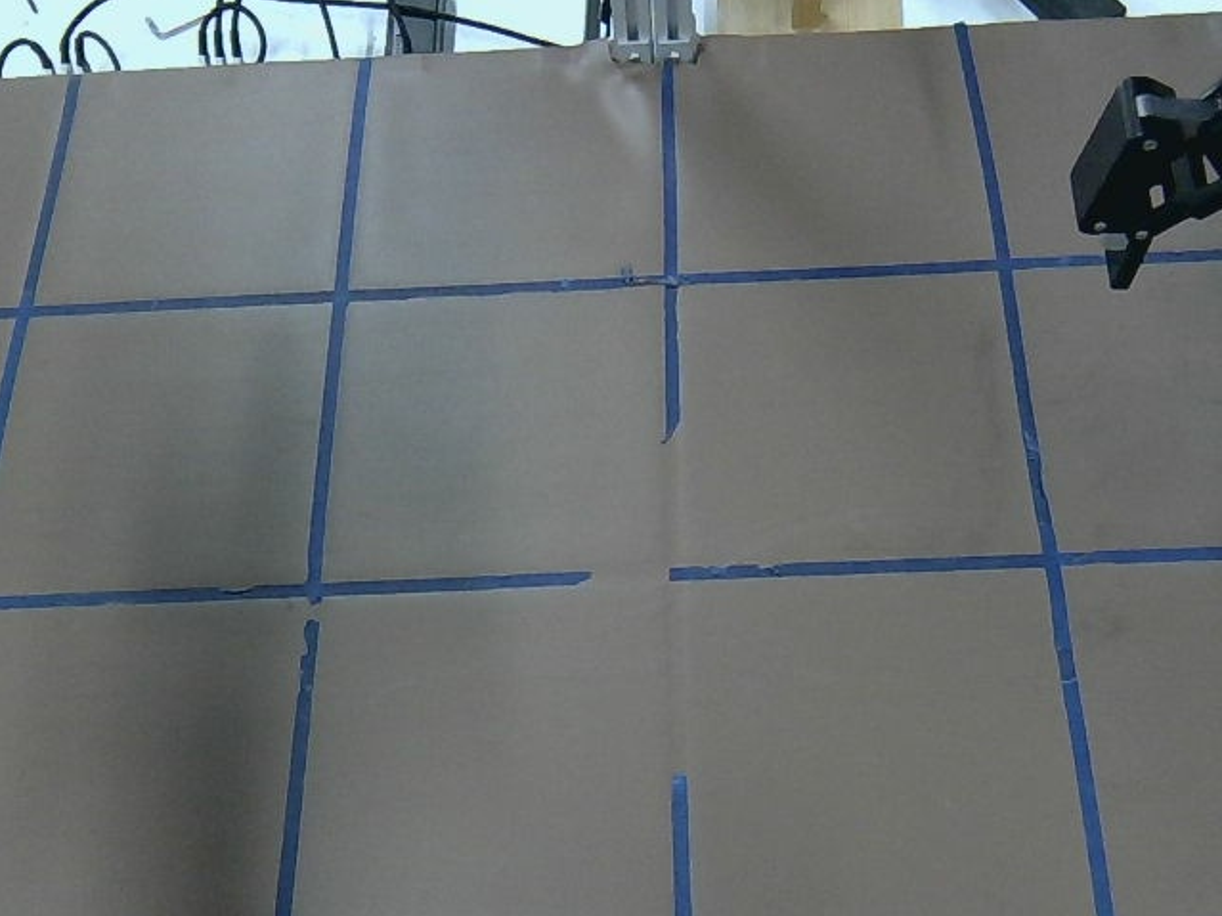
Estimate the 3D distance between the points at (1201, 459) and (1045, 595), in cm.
15.3
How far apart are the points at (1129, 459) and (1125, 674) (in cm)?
15.7
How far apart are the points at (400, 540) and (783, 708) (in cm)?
28.2
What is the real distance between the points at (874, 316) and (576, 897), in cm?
45.9
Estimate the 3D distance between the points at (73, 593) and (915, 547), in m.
0.57
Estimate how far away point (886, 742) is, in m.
0.83
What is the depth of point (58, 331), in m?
0.99
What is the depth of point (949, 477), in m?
0.90
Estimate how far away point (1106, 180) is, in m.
0.50
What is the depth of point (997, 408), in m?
0.92
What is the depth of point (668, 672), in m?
0.86
